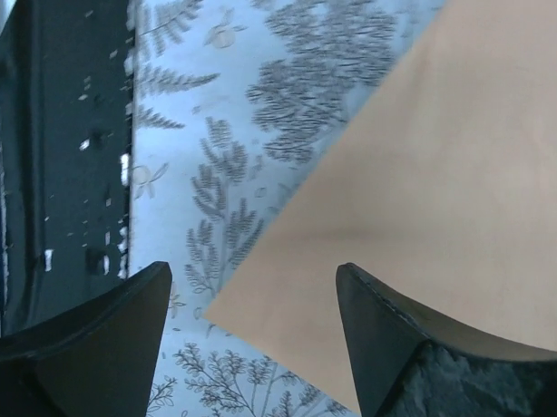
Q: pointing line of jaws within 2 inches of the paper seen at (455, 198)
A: nope
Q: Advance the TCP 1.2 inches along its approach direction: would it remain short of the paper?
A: yep
